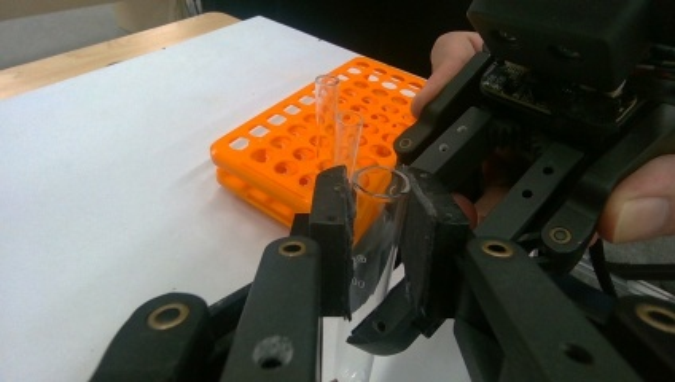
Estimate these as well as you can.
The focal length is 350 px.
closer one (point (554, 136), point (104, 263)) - point (554, 136)
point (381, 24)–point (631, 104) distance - 106 centimetres
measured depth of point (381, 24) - 104 centimetres
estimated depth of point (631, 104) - 10 centimetres
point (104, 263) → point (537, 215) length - 26 centimetres
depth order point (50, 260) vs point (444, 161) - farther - point (50, 260)
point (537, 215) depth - 10 centimetres
